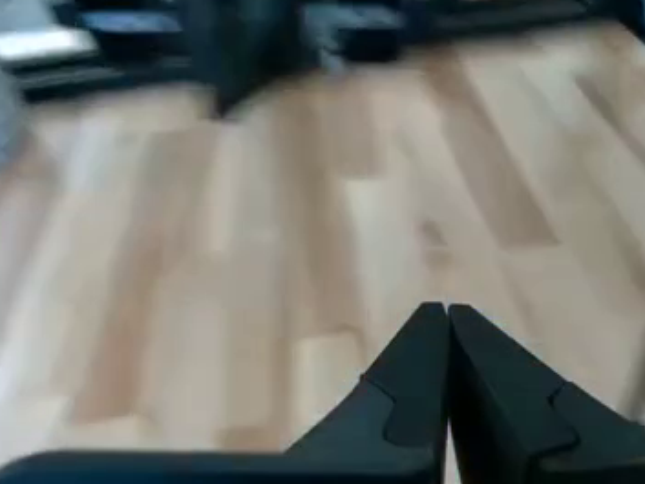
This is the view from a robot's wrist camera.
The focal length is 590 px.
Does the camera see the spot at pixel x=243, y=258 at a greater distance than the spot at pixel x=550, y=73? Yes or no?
no
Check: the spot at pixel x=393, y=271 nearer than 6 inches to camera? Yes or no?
no
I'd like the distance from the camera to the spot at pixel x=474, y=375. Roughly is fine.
3 inches
